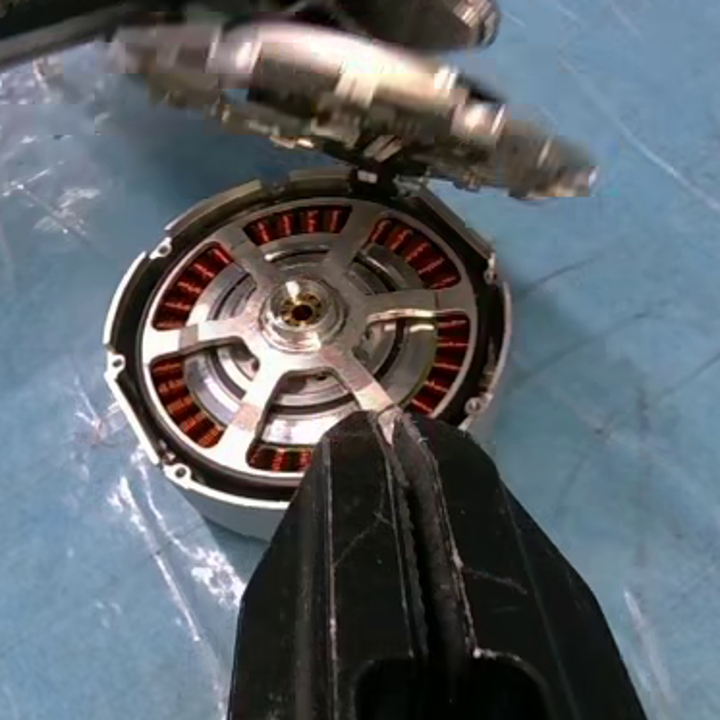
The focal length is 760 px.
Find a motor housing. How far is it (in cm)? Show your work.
Position in the image: (209, 466)
Edges: (134, 424), (477, 238)
Apparent span = √((477 − 134)² + (424 − 238)²) = 390 px
True span ≈ 8.8 cm
Depth = focal length × true span ÷ apparent span = 760 × 8.8 ÷ 390 = 17.1 cm
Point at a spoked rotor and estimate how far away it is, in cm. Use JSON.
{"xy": [302, 302], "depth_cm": 17.2}
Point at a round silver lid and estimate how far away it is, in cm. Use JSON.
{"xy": [350, 91], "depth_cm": 11.4}
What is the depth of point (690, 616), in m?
0.155
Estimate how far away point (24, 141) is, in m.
0.279
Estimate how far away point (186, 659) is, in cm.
16.8
